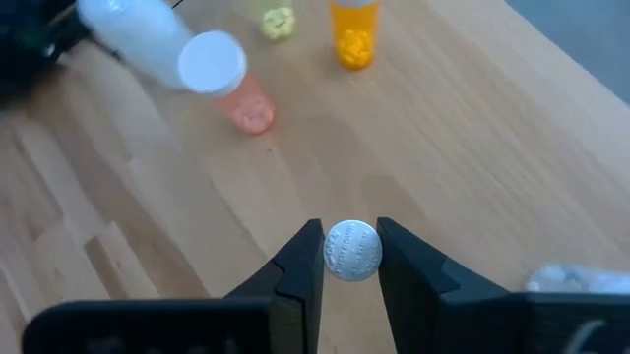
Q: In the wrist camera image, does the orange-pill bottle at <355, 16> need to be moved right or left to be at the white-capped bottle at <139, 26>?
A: Left
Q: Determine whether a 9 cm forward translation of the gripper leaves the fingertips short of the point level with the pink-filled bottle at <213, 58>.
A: No
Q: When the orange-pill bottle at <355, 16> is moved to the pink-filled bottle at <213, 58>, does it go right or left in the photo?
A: Left
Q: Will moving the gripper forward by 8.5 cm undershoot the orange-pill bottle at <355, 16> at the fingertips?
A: No
